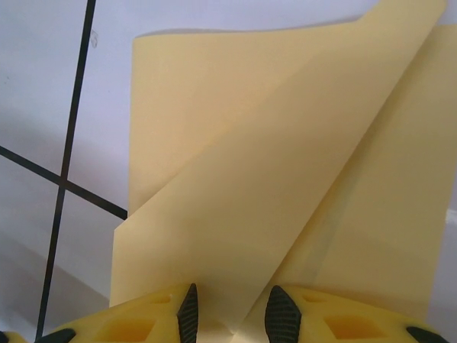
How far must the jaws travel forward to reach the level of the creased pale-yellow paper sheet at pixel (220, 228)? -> about 0.007 m
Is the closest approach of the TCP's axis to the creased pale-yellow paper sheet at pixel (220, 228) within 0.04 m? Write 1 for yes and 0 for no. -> 1
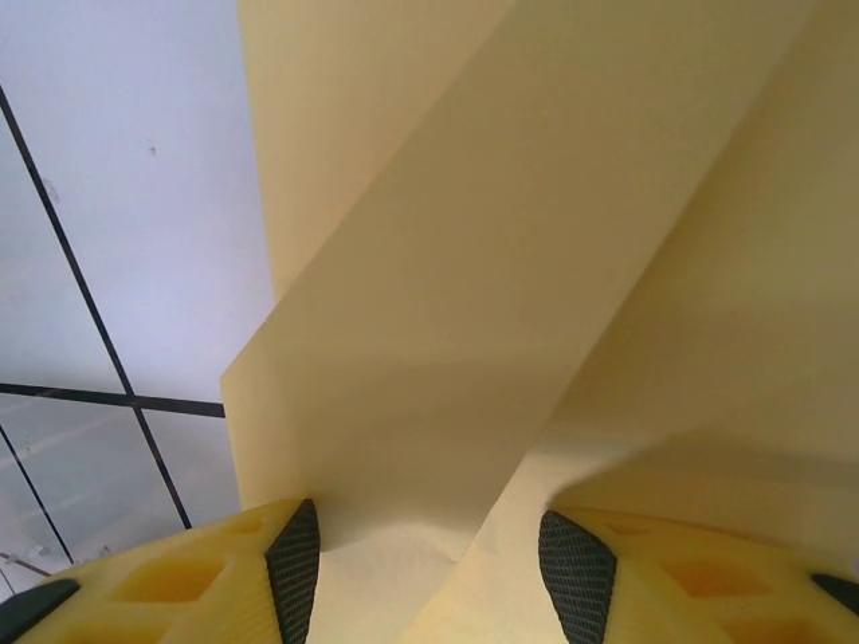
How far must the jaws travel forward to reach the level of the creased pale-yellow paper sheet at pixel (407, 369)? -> about 0.006 m
